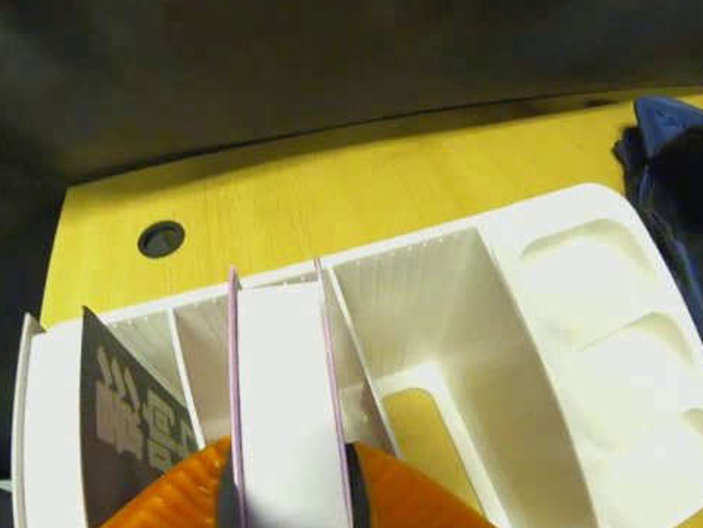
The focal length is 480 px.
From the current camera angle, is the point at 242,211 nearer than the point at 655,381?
No

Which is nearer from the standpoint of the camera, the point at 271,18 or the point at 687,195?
the point at 271,18

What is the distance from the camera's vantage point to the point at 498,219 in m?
0.234

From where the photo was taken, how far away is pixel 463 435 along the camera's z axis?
35.8 cm

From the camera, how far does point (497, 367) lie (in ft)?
0.864

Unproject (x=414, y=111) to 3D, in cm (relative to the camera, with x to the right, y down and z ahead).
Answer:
(7.6, -19.8, 51.5)

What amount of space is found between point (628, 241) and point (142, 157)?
461 mm

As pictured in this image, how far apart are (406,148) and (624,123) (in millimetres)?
362

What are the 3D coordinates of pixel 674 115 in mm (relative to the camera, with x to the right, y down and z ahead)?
(423, -206, 476)

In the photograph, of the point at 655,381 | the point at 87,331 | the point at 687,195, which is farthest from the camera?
the point at 687,195

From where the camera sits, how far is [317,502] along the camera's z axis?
111 millimetres

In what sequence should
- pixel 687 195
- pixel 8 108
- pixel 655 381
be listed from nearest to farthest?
pixel 655 381 → pixel 8 108 → pixel 687 195

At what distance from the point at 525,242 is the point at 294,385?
0.150 m

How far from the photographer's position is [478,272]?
0.246 metres

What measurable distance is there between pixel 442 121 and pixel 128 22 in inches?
15.69

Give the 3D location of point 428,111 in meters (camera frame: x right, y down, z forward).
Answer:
(0.101, -0.219, 0.570)

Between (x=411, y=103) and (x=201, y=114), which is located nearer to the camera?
(x=201, y=114)

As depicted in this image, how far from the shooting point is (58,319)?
1.408 ft

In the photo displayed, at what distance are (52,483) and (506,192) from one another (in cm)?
51.5

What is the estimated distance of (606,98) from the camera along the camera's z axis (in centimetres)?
60.1

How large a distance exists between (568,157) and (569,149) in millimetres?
19

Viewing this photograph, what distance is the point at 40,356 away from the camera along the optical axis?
0.466 ft

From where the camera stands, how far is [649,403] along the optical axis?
0.200m
